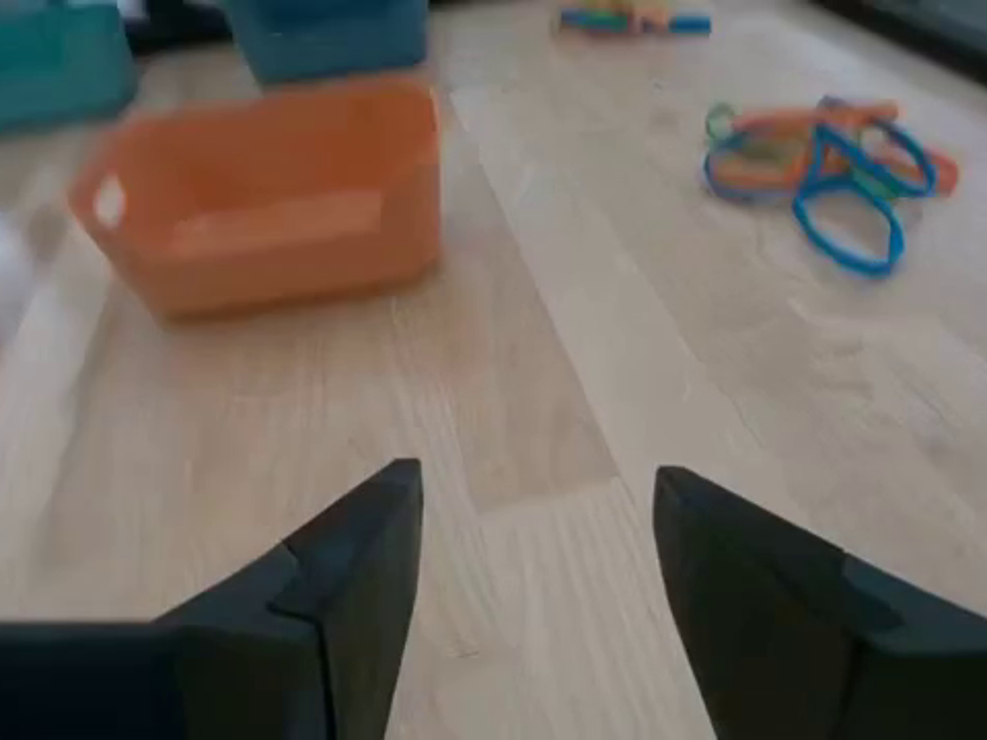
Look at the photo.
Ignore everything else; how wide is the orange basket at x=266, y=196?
136 millimetres

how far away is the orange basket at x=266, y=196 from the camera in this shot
348 millimetres

